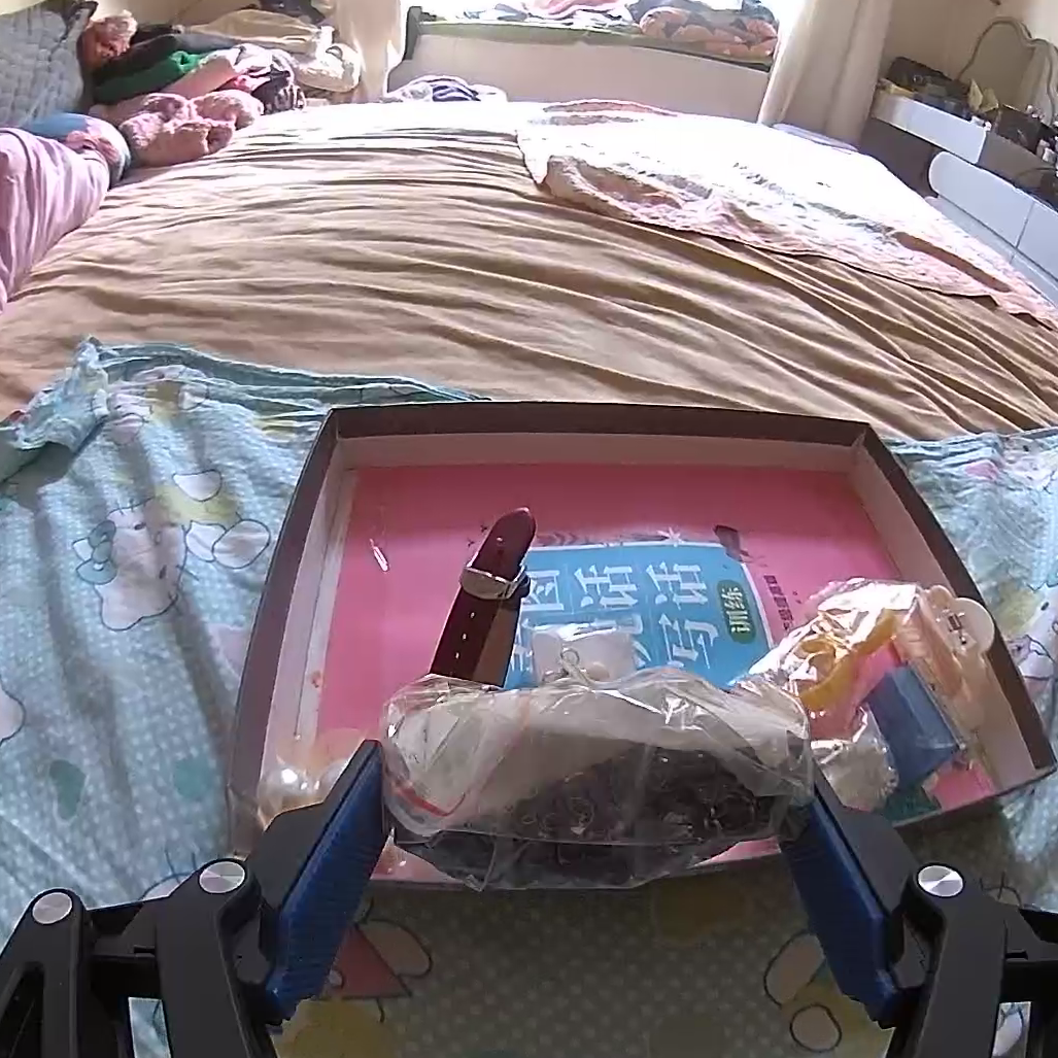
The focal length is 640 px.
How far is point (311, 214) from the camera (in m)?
0.588
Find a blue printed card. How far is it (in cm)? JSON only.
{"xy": [632, 600], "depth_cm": 27.3}
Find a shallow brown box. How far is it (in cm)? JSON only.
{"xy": [601, 419], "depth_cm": 32.0}
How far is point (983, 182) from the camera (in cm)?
139.6
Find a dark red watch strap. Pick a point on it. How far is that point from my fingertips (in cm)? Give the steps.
Where the fingertips would meet: at (577, 762), depth ≈ 13.1 cm
Dark red watch strap: at (477, 608), depth ≈ 18.6 cm
Forward = object depth − fingertip depth = 18.6 − 13.1 = 5.5 cm
Right of the fingertips ≈ -3.0 cm
Down from the fingertips ≈ -3.1 cm
Straight-line distance = √(forward² + right² + down²) = √(5.5² + (-3.0)² + (-3.1)²) = 7.0 cm
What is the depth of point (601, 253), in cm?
53.4
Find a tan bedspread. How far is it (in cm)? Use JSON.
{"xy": [529, 280], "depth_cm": 48.4}
